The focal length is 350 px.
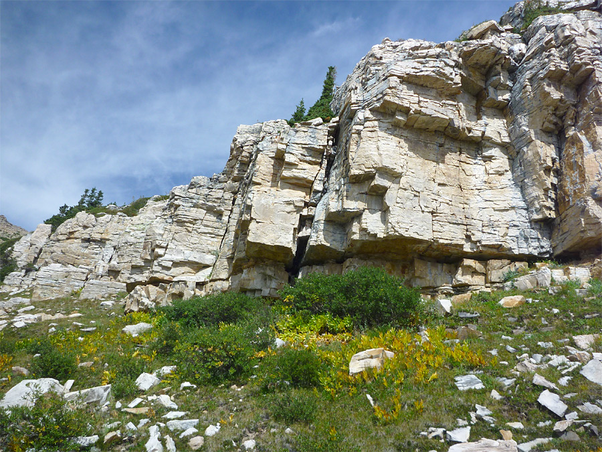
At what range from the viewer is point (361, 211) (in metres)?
19.7

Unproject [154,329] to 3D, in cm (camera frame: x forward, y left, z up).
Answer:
(1636, 695, -491)

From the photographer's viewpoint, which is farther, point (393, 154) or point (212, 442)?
point (393, 154)

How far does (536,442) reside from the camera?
5.84 metres

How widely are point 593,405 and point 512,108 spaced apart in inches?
815

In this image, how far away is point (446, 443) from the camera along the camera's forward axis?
6305mm

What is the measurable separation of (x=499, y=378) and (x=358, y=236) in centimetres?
1162

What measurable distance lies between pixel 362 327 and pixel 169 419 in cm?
794

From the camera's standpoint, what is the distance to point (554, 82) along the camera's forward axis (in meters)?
19.9

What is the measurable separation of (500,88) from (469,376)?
20.8 meters

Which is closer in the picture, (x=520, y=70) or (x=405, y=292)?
(x=405, y=292)

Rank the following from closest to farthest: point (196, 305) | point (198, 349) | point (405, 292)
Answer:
point (198, 349) < point (405, 292) < point (196, 305)

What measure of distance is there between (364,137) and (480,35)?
12.0 metres

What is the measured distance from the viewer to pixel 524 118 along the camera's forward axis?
68.8 ft

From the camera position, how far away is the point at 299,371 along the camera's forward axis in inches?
369

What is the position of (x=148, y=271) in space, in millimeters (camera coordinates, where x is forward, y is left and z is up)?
(27375, 12100, -3601)

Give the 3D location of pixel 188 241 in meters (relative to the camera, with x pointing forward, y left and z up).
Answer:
(28.41, 9.26, -1.26)

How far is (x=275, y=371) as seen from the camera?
32.3 ft

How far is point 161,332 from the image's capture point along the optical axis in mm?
14992

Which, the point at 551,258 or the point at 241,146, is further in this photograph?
the point at 241,146

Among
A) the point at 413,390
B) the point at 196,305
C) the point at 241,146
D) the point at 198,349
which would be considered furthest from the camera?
the point at 241,146

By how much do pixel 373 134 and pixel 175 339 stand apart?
15025 mm

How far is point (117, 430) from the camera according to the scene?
24.2 ft
